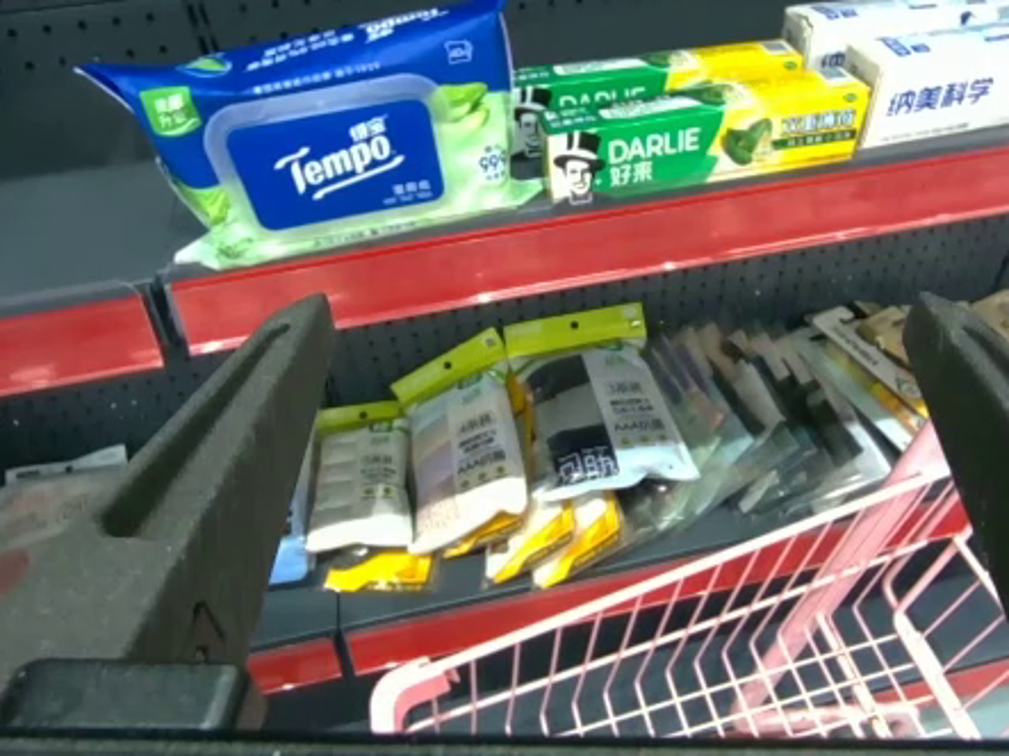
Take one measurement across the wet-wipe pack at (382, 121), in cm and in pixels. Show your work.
Physical size ~ 17.5 cm
Opposite edges: (162, 165), (508, 97)
Size in pixels = sqrt((508 - 162)**2 + (165 - 97)**2) = 353 px
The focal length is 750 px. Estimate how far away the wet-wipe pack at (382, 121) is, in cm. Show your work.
Distance from the camera = focal length * physical size / size in pixels = 750 * 17.5 / 353 = 37.2 cm
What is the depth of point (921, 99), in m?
0.467
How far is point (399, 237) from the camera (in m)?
0.414
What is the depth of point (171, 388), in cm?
76.8
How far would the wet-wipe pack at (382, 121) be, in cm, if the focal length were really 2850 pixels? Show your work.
Distance from the camera = focal length * physical size / size in pixels = 2850 * 17.5 / 353 = 141.3 cm
